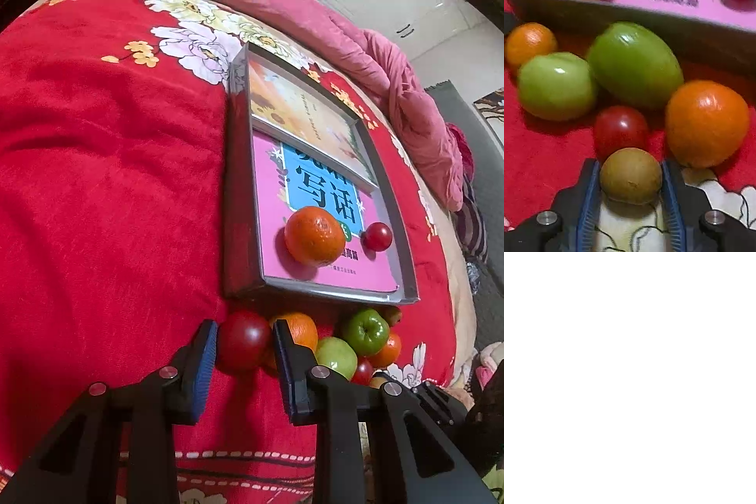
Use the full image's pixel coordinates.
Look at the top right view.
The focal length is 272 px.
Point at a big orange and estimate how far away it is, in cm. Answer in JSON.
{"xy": [706, 123], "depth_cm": 11.2}
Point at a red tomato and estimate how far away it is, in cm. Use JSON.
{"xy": [621, 131], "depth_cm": 12.9}
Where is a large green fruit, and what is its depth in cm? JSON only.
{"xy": [635, 65], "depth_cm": 12.7}
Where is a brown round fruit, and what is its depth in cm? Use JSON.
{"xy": [631, 176], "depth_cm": 10.6}
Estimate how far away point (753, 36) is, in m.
0.122
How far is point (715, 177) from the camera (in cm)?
12.1
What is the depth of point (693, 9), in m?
0.178
